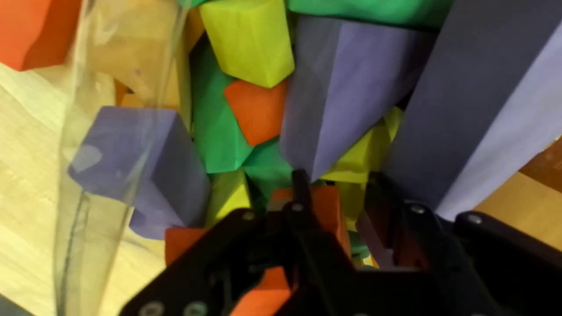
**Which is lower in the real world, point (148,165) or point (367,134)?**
Point (367,134).

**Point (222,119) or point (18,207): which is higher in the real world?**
Point (222,119).

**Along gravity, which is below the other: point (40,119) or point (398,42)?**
Point (40,119).

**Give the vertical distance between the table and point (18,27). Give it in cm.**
3.5 cm.

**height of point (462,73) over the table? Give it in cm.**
13.8 cm.

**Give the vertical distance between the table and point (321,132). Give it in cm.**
10.8 cm.

